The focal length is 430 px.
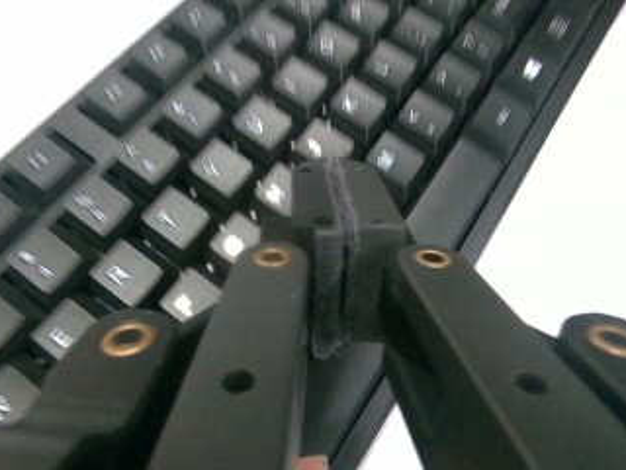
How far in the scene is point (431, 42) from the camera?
0.141 m

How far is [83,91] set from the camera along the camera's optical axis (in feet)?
0.411

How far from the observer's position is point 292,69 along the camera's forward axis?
0.132 meters

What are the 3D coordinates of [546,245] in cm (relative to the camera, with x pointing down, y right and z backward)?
(0.4, 7.6, -14.1)

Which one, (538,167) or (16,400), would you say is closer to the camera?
(16,400)

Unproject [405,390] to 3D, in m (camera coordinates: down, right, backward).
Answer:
(0.028, 0.017, -0.077)

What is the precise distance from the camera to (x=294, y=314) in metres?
0.064

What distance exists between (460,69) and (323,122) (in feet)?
0.162

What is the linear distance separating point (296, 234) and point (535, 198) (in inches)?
4.03

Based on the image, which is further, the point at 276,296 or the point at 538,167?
the point at 538,167

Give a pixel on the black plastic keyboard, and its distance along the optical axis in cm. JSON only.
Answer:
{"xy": [128, 196], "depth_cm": 11.3}

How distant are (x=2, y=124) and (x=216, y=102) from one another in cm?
7.7

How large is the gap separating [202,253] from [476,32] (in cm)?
11.7

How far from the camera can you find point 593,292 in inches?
5.37

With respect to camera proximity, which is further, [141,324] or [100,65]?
[100,65]

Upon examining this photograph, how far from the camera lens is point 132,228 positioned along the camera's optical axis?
4.46 inches

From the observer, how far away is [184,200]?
0.372ft

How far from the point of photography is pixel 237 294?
0.224 ft
